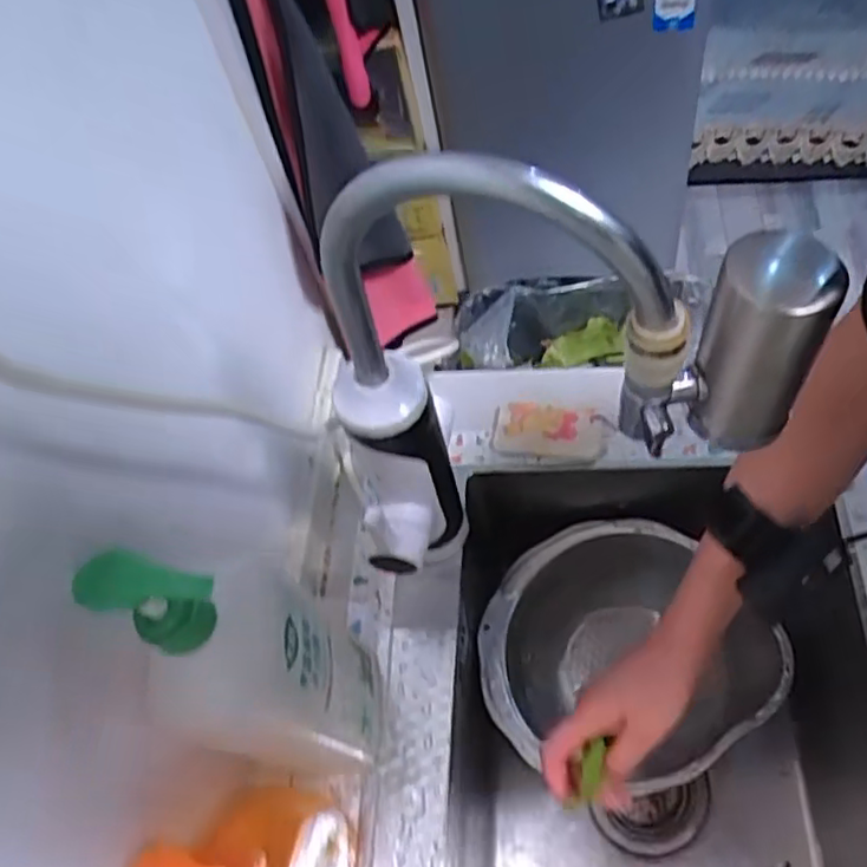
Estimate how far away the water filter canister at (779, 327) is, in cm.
36.5
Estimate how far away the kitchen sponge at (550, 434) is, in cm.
66.1
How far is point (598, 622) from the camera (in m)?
0.606
